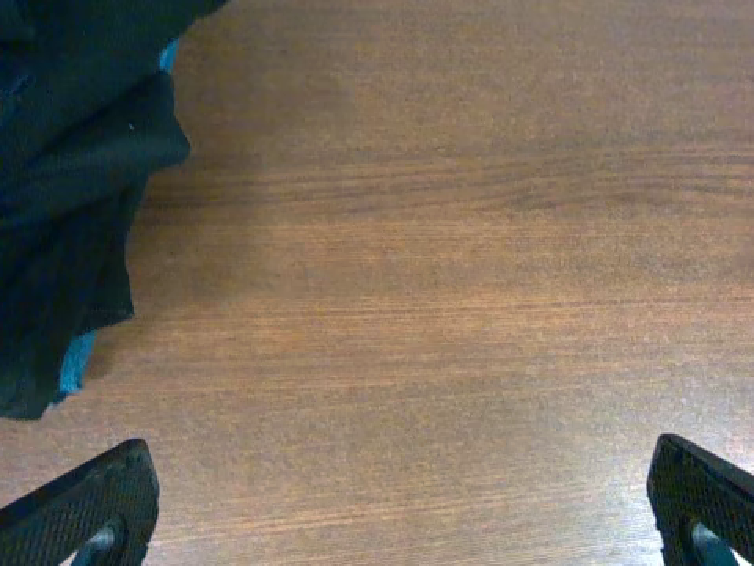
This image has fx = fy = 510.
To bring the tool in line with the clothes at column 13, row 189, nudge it left.
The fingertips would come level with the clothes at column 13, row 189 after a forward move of 11 cm.
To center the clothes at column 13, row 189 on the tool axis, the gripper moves 14 cm to the left and 2 cm up.
